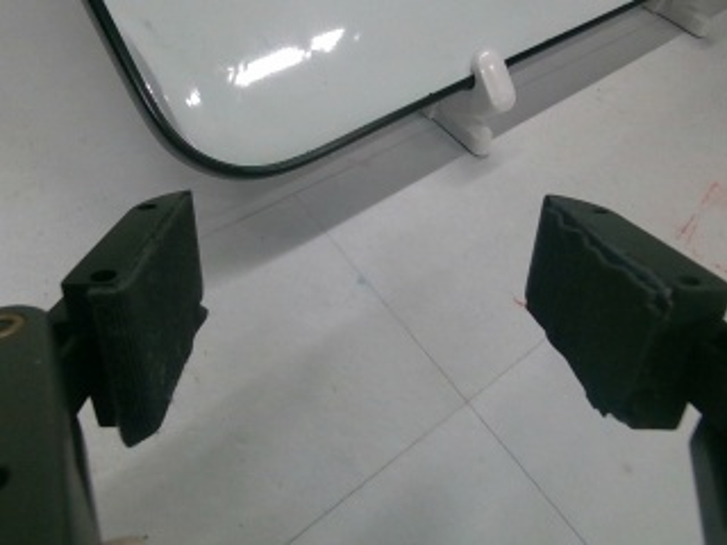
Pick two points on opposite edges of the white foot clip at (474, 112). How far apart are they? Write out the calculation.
Actual size ≈ 3.0 cm
Edge pixels: (454, 135), (508, 76)
Size in pixels = √((508 − 454)² + (135 − 76)²) = 80 px
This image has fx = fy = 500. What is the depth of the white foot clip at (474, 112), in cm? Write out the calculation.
Depth = focal length × actual size / size in pixels = 500 × 3.0 / 80 = 18.8 cm
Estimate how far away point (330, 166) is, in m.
0.19
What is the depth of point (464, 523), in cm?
12.7
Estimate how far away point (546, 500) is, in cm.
13.2
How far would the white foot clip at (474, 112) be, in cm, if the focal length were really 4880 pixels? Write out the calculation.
Depth = focal length × actual size / size in pixels = 4880 × 3.0 / 80 = 183.0 cm
